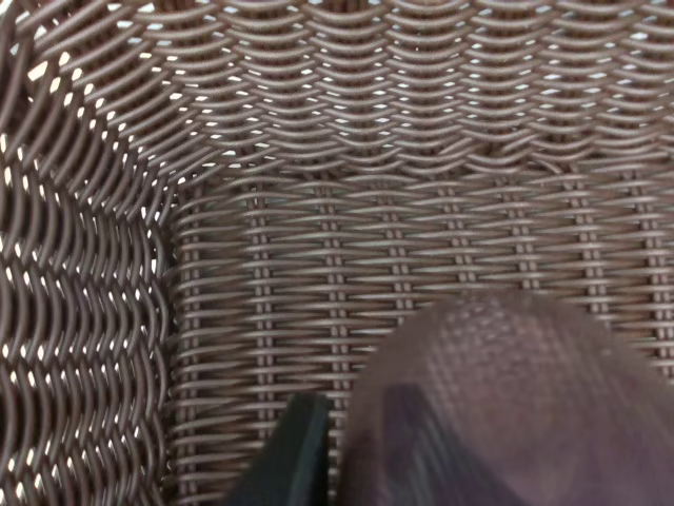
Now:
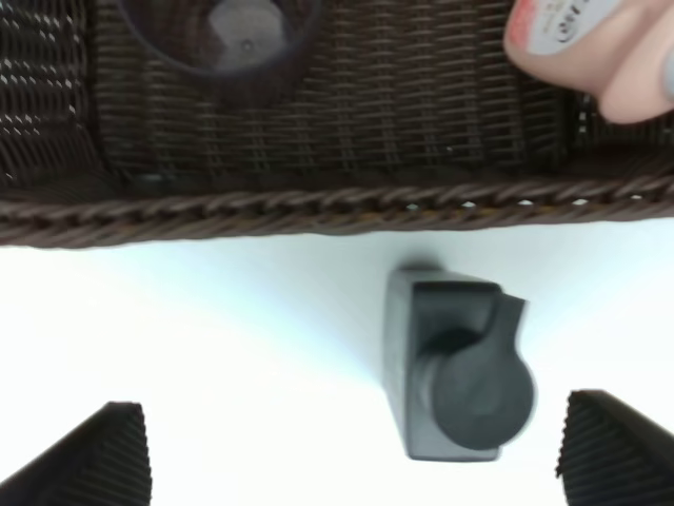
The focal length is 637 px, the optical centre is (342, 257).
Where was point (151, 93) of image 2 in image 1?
[259, 436]
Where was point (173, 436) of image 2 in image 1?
out of view
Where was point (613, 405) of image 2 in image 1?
on the gripper
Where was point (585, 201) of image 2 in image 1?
out of view
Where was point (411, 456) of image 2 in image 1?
out of view
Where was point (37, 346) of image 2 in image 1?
out of view
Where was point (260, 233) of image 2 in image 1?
out of view
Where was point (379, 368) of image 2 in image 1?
out of view
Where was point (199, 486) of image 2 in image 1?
out of view
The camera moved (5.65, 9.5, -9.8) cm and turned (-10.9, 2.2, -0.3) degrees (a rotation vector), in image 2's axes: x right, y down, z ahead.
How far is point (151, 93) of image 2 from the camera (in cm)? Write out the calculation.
In image 1: (259, 436)
Lens distortion: small
Without the rotation = (259, 436) rotated by (10.9, -2.2, 0.3) degrees = (237, 311)
Disparity in y = 311 - 93 = 218 px
Pixels from centre = 311 - 257 = 54 px
Depth = (focal length * move down - pixels from centre * move ahead) / disparity = (637 * 9.5 - 54 * (-9.8)) / 218 = (6051.5 - (-529.2)) / 218 = 6580.7 / 218 = 30.2 cm
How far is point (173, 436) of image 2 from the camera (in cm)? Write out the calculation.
In image 1: out of view, so can't triangulate
Depth ≈ 31.6 cm
